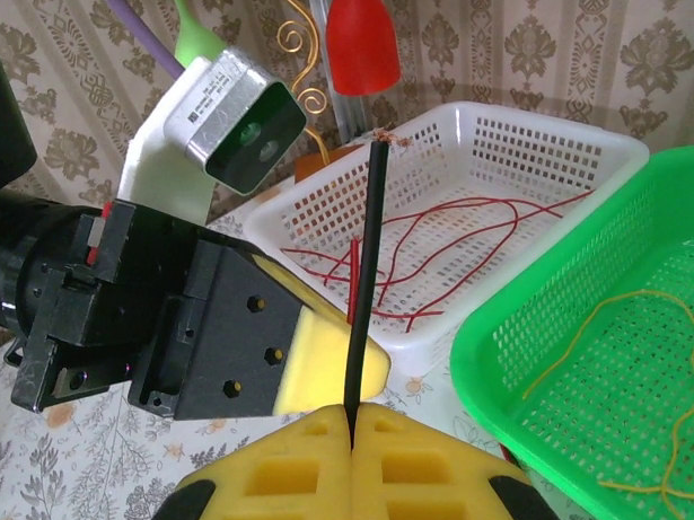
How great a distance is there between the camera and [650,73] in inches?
17.83

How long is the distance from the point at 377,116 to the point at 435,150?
0.283m

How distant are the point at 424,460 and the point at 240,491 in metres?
0.029

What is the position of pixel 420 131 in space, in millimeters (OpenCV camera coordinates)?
(93, -164, 561)

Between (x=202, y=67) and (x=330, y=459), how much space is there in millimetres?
137

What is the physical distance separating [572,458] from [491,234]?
0.267 m

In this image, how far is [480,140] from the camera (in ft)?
1.893

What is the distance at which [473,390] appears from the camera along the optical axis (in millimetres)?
277

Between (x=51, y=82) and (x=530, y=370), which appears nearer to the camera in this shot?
(x=530, y=370)

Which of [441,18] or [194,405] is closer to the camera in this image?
[194,405]

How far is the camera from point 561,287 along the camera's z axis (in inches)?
14.27

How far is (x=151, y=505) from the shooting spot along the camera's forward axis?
362 millimetres

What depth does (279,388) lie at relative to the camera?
13.5cm

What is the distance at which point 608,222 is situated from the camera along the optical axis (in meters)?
0.380

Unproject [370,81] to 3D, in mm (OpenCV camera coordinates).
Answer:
(26, -196, 483)

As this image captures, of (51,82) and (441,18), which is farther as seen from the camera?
(441,18)

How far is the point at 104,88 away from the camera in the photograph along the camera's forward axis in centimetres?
59.4
